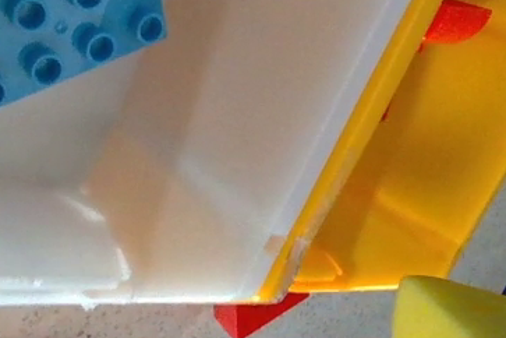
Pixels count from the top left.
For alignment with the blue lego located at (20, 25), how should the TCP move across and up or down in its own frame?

left by 43 mm / up by 28 mm

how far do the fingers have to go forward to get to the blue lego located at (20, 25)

61 mm

